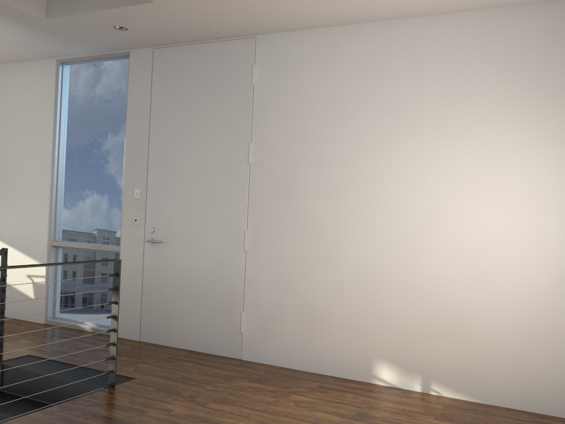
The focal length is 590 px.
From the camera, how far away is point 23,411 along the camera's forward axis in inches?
130

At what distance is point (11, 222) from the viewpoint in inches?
201

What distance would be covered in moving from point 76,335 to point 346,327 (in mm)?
2157

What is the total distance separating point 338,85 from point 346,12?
45cm

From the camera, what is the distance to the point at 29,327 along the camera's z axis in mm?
4700

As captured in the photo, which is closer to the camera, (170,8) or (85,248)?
(170,8)

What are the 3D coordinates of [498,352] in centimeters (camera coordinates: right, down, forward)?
(119, 77, 322)

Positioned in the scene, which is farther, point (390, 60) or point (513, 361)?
point (390, 60)

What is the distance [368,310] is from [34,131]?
10.6ft

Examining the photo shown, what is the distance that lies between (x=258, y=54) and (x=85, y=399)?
2.39m

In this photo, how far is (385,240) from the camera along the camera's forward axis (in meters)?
3.54

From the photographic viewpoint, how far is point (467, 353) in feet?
10.8

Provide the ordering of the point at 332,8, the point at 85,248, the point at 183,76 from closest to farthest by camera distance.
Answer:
the point at 332,8 → the point at 183,76 → the point at 85,248

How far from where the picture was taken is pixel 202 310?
163 inches

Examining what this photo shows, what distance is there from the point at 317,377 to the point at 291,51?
209 cm

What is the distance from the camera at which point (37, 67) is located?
16.4 ft

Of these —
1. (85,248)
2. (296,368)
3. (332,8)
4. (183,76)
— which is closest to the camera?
(332,8)

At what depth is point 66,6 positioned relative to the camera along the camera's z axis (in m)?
3.79

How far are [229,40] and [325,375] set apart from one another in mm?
2341

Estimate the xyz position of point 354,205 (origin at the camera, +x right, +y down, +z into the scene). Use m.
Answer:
(0.45, -0.04, 3.63)

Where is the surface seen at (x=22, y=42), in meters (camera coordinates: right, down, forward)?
(-1.96, -1.28, 4.47)

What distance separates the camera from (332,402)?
10.4 feet

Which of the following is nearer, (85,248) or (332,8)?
(332,8)
